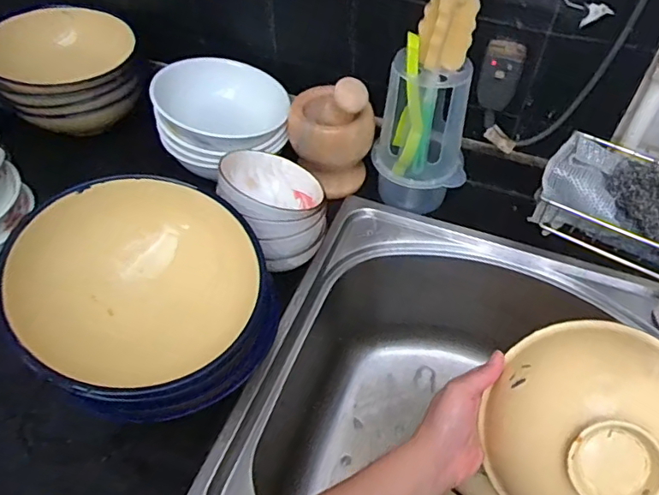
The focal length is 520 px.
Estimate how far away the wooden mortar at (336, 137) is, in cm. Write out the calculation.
Edges: (339, 79), (338, 199)
Physical size ≈ 14.8 cm
Size in the image = √((339 − 338)² + (199 − 79)²) = 120 px
Depth = focal length × physical size / size in the image = 520 × 14.8 / 120 = 64.1 cm
